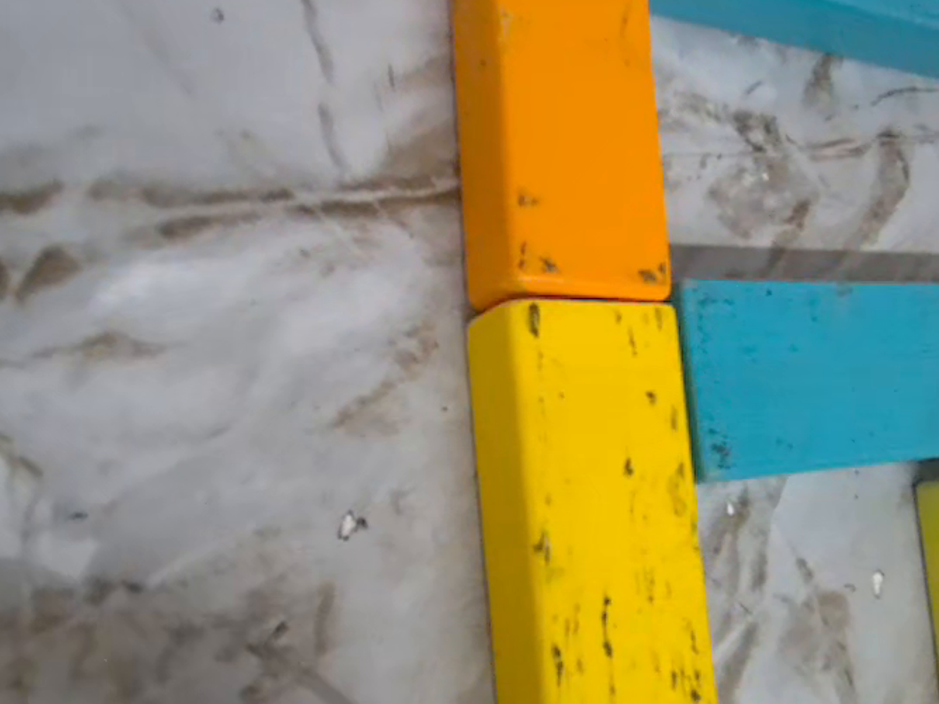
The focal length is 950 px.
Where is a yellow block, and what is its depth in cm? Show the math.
Location: (579, 418)
Edges: (495, 666), (709, 647)
Size in pixels = sqrt((709 - 495)^2 + (666 - 647)^2) = 215 px
True size ≈ 3.1 cm
Distance = focal length * true size / size in pixels = 950 * 3.1 / 215 = 13.7 cm
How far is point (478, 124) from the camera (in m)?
0.14
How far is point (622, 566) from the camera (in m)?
0.13
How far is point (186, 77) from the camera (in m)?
0.13
